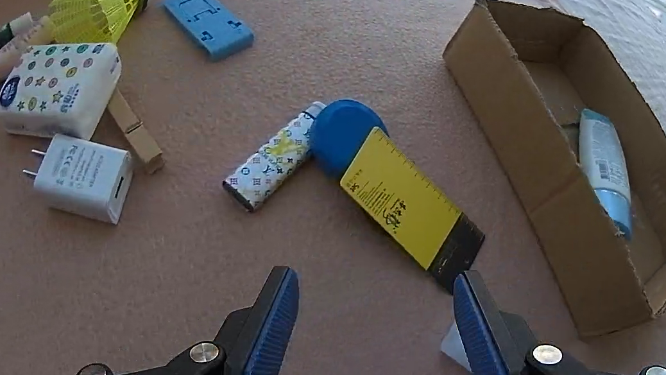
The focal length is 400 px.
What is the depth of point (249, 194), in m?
0.19
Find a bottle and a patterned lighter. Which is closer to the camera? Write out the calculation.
Bottle: at (604, 164), depth: about 28.0 cm
Patterned lighter: at (269, 167), depth: about 20.5 cm
Depths: 20.5 < 28.0
Closer: patterned lighter
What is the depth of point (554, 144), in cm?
23.0
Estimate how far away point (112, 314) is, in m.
0.15
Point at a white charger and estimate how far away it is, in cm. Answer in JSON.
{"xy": [83, 176], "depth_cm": 15.2}
